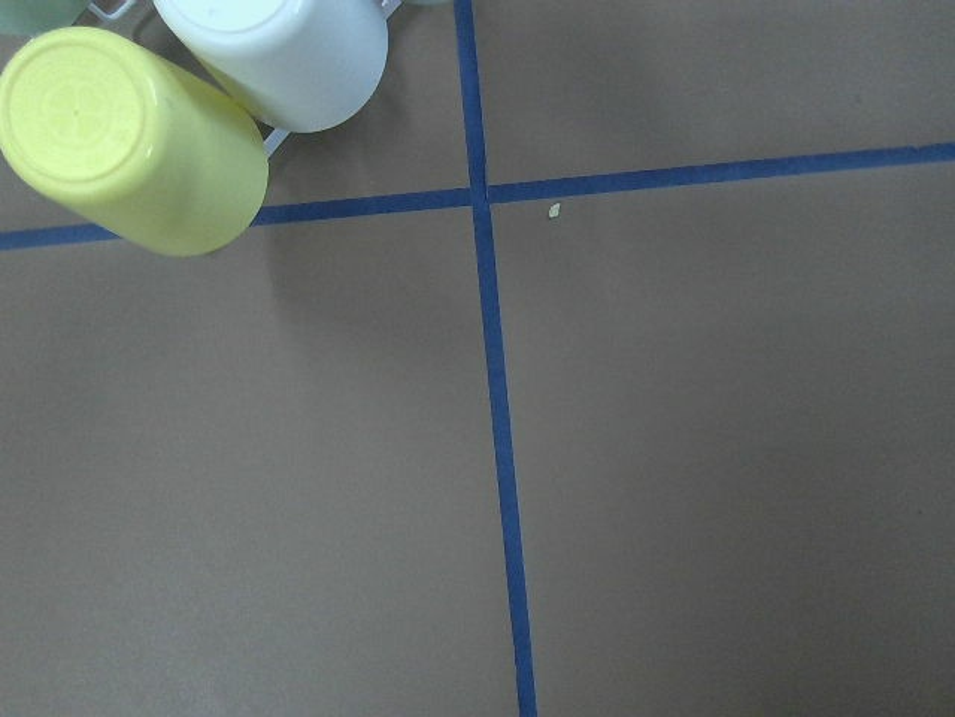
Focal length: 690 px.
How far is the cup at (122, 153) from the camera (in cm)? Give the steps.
Actual size ≈ 5.9 cm
Endpoints: (87, 219), (172, 64)
Size in pixels = √((172 - 87)² + (219 - 64)²) = 177 px
Depth = focal length × actual size / size in pixels = 690 × 5.9 / 177 = 23.0 cm
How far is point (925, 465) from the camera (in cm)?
37.6
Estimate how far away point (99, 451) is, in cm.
38.3
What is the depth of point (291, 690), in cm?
38.9
